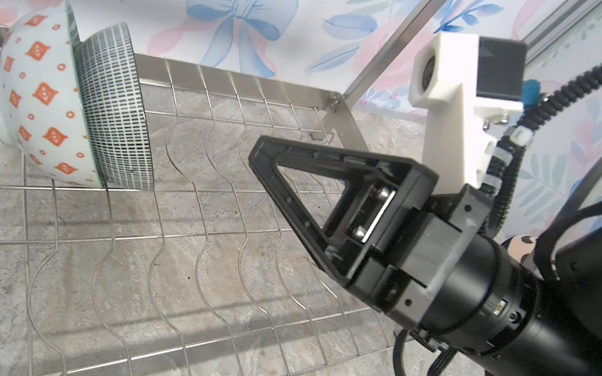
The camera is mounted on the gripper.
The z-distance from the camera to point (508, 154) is 22 centimeters.
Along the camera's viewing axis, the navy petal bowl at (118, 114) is 21 centimeters out.
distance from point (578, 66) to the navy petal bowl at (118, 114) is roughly 72 centimeters
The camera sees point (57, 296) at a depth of 24 centimeters.
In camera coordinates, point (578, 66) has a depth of 67 centimeters.
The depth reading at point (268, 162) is 20 centimeters.
